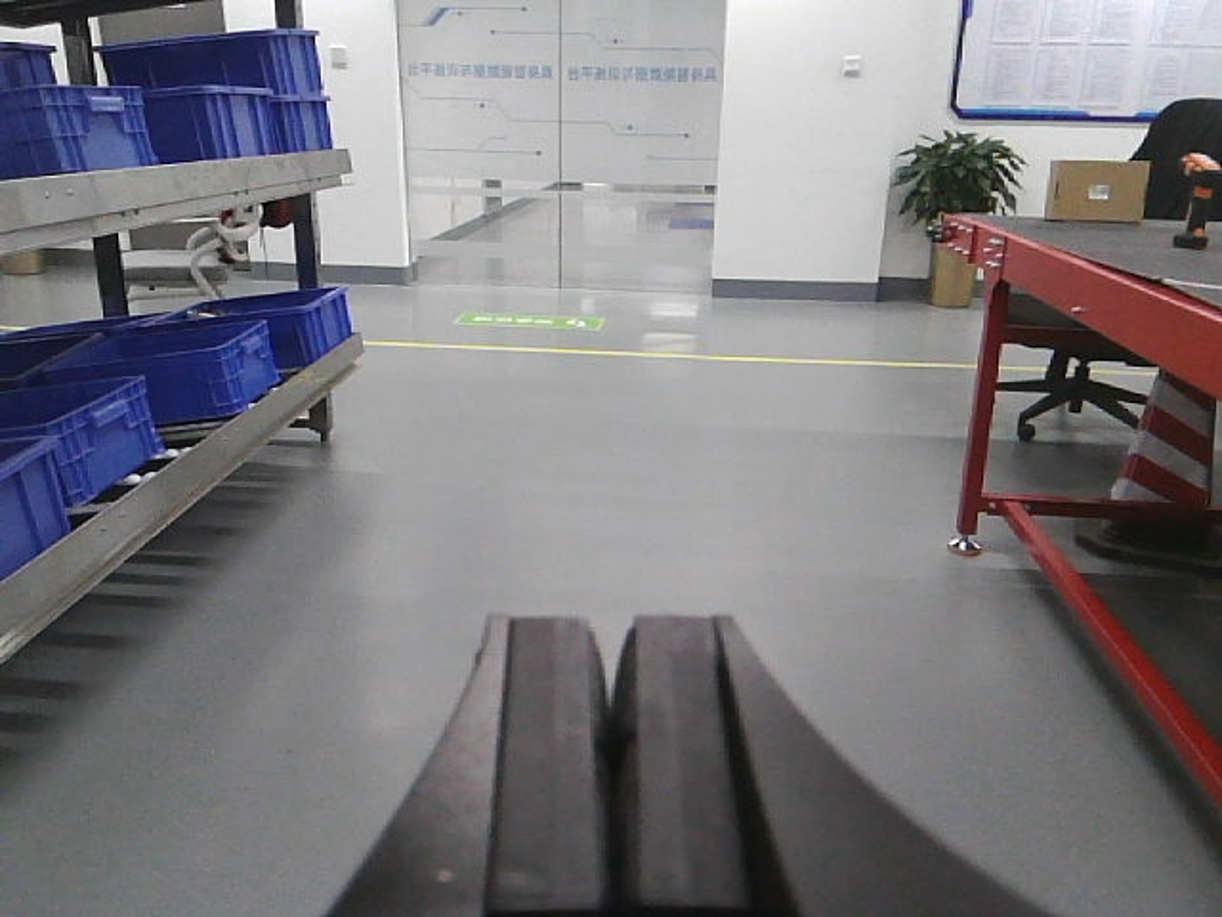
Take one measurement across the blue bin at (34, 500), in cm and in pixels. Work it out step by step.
Real size ≈ 17.3 cm
Edges: (34, 440), (34, 554)
Size in pixels = 554 - 440 = 114 px
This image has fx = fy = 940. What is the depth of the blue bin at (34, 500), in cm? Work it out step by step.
Depth = focal length × real size / size in pixels = 940 × 17.3 / 114 = 142.6 cm
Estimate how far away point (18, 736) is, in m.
1.603
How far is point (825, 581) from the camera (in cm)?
212.7
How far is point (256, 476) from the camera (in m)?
2.720
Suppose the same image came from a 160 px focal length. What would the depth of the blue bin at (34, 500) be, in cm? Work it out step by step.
Depth = focal length × real size / size in pixels = 160 × 17.3 / 114 = 24.3 cm
